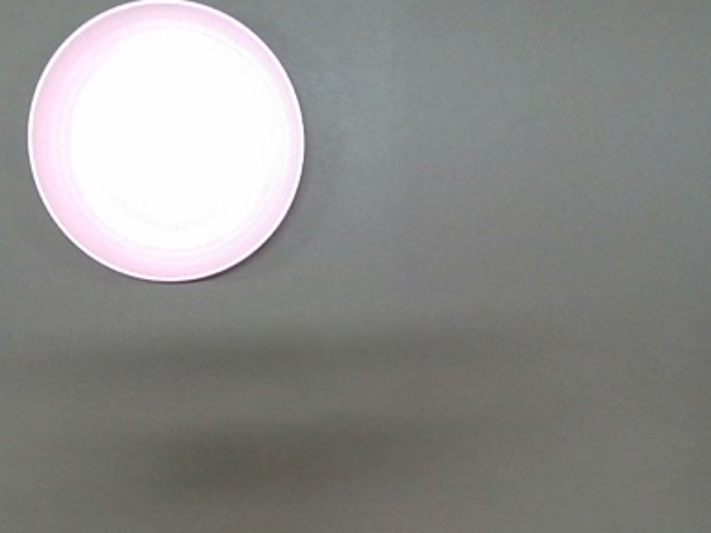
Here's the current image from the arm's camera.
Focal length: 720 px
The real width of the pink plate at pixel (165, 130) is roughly 8 in.
